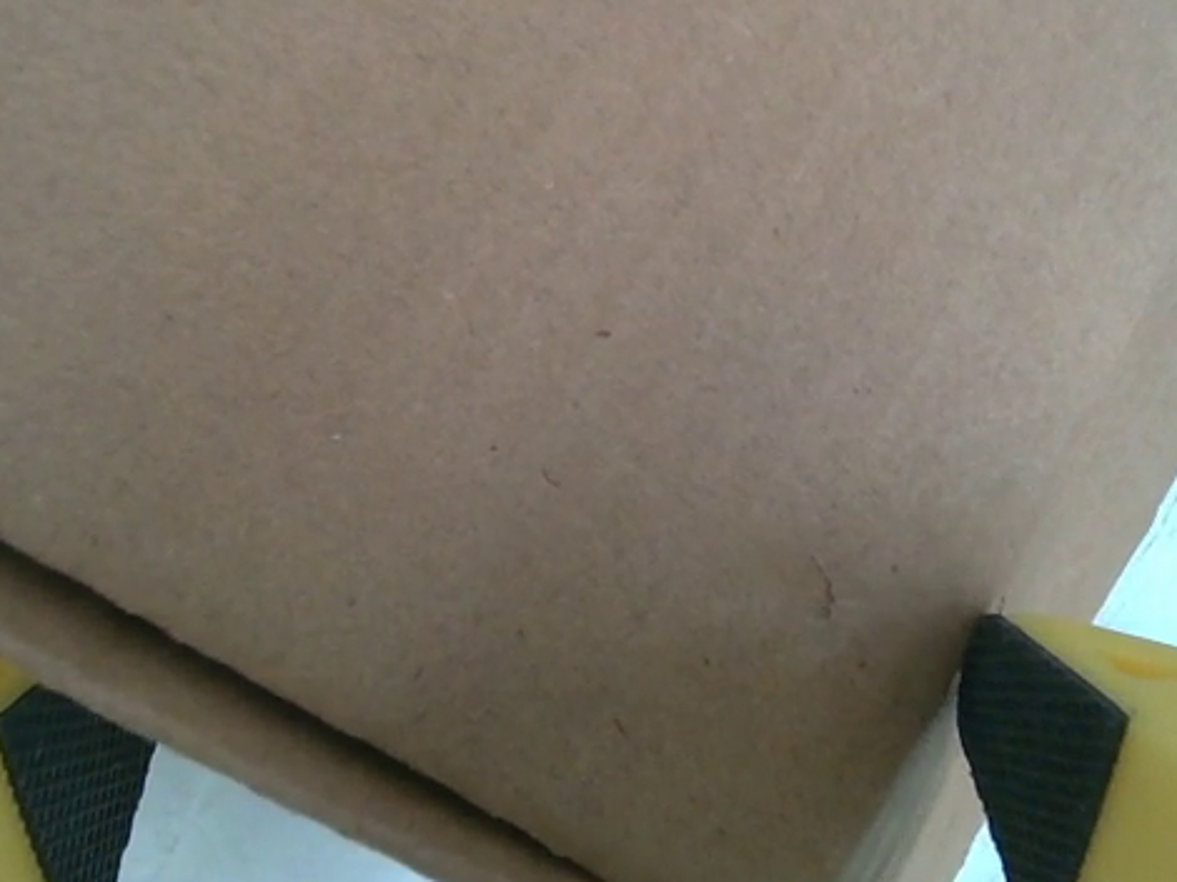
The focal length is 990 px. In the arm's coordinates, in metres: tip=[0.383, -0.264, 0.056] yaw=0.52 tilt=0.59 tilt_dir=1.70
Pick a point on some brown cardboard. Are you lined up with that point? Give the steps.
Brown cardboard: pixel (564, 219)
Where the gripper would land: (555, 671)
Error right in the image ≈ -0.004 m
Error up in the image ≈ 0.040 m
Image right, in the arm's axes = (cos(yaw), sin(yaw)) = (cos(0.52), sin(0.52)) = (0.868, 0.497)
Image up, in the arm's axes = (-sin(yaw), cos(yaw)) = (-0.497, 0.868)
Move = error right × image right + error up × image up = -0.004 × (0.868, 0.497) + 0.040 × (-0.497, 0.868) = (-0.023, 0.033) m
Goal = tip + move = (0.383, -0.264) + (-0.023, 0.033) = (0.360, -0.231) m
Distance to move = √((-0.023)² + 0.033²) = 0.040 m
Lined up (within 0.02 m)? 0.040 ≥ 0.02, so no
